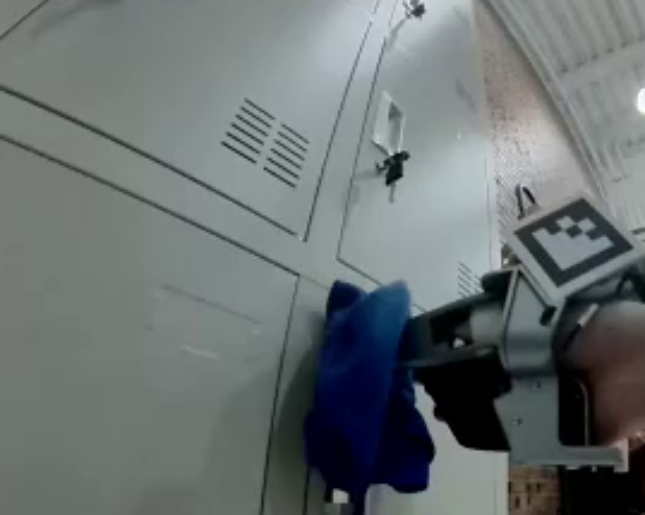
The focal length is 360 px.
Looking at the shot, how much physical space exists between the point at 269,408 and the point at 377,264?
0.560ft

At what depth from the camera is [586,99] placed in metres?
3.466

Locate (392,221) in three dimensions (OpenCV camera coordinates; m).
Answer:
(0.069, -0.038, 0.380)

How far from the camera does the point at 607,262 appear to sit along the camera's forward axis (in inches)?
6.13

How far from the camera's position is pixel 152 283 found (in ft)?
0.705

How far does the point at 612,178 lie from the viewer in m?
3.531

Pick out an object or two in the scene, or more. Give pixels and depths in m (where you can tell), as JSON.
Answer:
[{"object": "door", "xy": [65, 329]}, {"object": "cloth", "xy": [368, 384], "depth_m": 0.202}]

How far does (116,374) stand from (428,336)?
0.179 metres

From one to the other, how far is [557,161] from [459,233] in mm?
3311

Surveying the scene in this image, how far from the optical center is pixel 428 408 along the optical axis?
305 mm

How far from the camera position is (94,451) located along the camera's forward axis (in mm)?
158

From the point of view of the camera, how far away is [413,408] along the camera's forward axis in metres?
0.223

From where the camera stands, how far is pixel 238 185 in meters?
0.281

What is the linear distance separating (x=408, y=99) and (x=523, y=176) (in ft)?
7.008

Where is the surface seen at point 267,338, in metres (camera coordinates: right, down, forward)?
(-0.038, 0.052, 0.243)

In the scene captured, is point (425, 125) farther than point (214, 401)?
Yes

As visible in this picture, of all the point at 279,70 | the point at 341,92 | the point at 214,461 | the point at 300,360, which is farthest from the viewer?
the point at 341,92

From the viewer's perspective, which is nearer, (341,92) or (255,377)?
(255,377)
